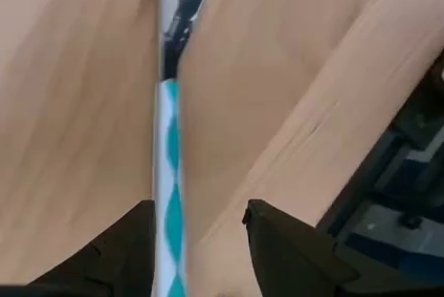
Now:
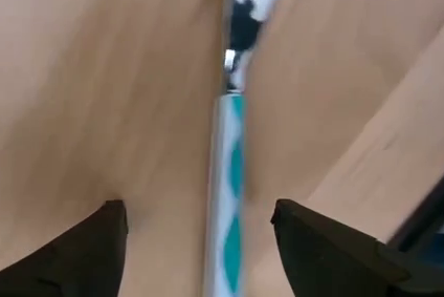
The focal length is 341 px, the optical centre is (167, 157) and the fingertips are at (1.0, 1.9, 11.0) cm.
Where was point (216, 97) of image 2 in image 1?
[156, 82]
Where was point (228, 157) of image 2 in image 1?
[167, 133]
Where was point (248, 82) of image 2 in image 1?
[184, 73]
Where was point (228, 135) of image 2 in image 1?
[167, 114]
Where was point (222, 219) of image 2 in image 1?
[163, 189]
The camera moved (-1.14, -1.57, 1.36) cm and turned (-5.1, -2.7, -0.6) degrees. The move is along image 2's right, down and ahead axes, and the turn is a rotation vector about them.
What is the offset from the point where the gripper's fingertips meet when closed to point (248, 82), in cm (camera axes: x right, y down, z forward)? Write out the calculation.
Match in image 1: (184, 73)
Lens distortion: small
Corrected for the turn = (184, 73) rotated by (5.1, 2.7, 0.6) degrees = (202, 40)
Shift in x = 202 - 248 = -46 px
Pixels from centre = 202 - 167 = 35 px
Depth = (focal length * move right - pixels from centre * move ahead) / shift = (341 * (-1.14) - 35 * 1.36) / (-46) = (-388.74 - 47.6) / (-46) = -436.34 / (-46) = 9.5 cm
Right of the camera = (x - centre x) * depth / focal length = (248 - 167) * 9.5 / 341 = 2.3 cm
Down from the camera = (y - centre y) * depth / focal length = (82 - 157) * 9.5 / 341 = -2.1 cm
From the fingertips = (right, down, depth) - fingertips = (2.3, -2.1, 9.5) - (1.0, 1.9, 11.0) = (1.3, -4.0, -1.5) cm
Between the fingers? no
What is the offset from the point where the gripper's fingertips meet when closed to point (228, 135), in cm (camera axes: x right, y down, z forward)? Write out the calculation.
Match in image 1: (167, 114)
Lens distortion: small
Corrected for the turn = (167, 114) rotated by (5.1, 2.7, 0.6) degrees = (184, 83)
Shift in y = 83 - 135 = -52 px
Pixels from centre = 83 - 157 = -74 px
Depth = (focal length * move down - pixels from centre * move ahead) / shift = (341 * (-1.57) - (-74) * 1.36) / (-52) = (-535.37 - (-100.64)) / (-52) = -434.73 / (-52) = 8.4 cm
Right of the camera = (x - centre x) * depth / focal length = (228 - 167) * 8.4 / 341 = 1.5 cm
Down from the camera = (y - centre y) * depth / focal length = (135 - 157) * 8.4 / 341 = -0.5 cm
From the fingertips = (right, down, depth) - fingertips = (1.5, -0.5, 8.4) - (1.0, 1.9, 11.0) = (0.5, -2.4, -2.6) cm
Between the fingers? no
